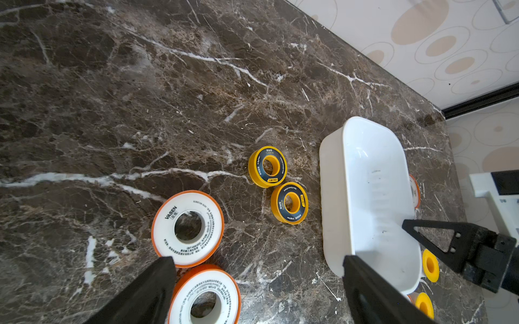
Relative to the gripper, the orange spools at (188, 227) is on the left.
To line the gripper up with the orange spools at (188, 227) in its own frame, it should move 82 millimeters to the left and 74 millimeters down.
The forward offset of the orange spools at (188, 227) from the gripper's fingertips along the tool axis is 96 millimeters.
